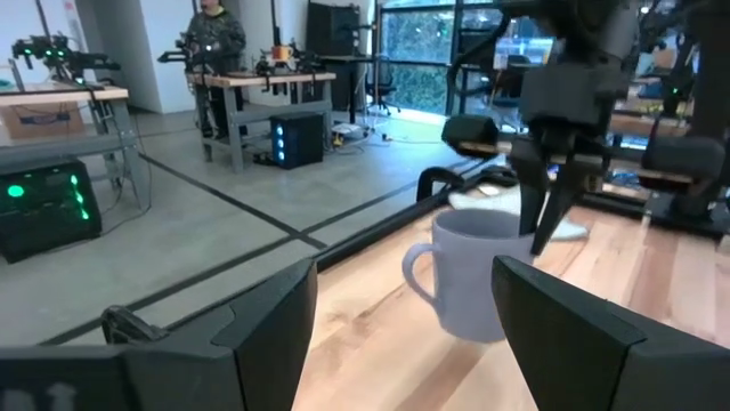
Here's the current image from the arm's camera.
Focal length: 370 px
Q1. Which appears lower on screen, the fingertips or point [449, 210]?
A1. The fingertips are lower in the 2D image.

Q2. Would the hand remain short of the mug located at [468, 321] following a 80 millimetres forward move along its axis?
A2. Yes

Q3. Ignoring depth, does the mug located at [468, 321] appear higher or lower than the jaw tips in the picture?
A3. In the picture, the mug located at [468, 321] appears lower than the jaw tips.

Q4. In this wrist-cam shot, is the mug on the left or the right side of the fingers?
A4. I'd say right.

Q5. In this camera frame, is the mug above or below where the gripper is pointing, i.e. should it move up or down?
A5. Shift down.

